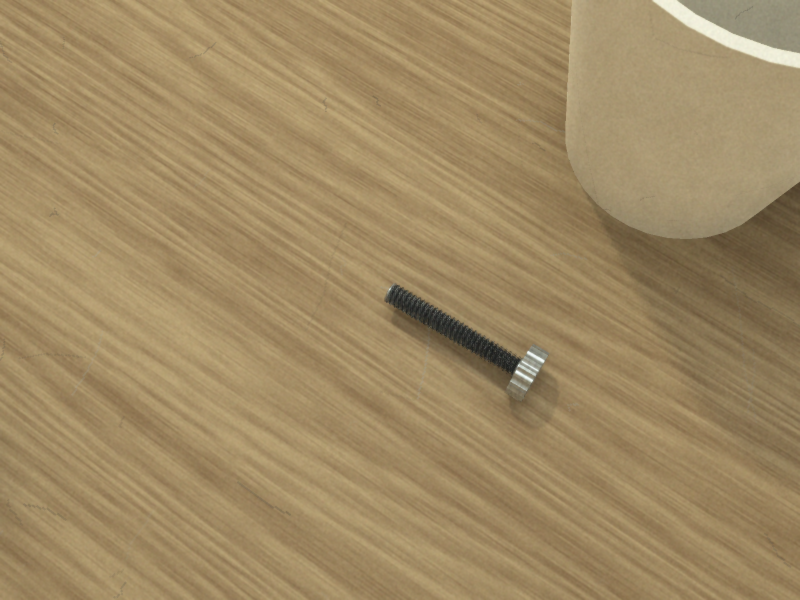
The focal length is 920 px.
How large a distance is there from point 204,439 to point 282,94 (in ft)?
0.339

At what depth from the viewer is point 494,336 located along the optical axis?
244 mm

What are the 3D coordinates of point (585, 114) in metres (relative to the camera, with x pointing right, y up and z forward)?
(0.045, 0.045, 0.225)

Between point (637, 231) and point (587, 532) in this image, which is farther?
point (637, 231)

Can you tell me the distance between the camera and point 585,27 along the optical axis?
198mm

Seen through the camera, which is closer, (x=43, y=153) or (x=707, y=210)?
(x=707, y=210)

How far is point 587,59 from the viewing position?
20.5cm

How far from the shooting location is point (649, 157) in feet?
0.696

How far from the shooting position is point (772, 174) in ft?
0.675

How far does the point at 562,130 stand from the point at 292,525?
133 mm

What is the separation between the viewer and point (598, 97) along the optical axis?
0.690 ft

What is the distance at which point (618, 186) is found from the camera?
0.237 m

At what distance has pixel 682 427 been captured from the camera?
235 mm

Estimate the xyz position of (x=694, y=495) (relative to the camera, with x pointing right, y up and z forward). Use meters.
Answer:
(0.073, -0.049, 0.229)

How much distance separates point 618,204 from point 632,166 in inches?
1.01

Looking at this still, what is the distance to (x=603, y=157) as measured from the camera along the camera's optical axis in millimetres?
231

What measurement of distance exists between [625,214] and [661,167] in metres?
0.037

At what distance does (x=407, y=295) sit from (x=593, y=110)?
6.5 cm

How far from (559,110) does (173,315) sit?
12.4 cm

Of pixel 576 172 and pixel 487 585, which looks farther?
pixel 576 172

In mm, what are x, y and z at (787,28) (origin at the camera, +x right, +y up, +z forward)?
(103, 73, 246)
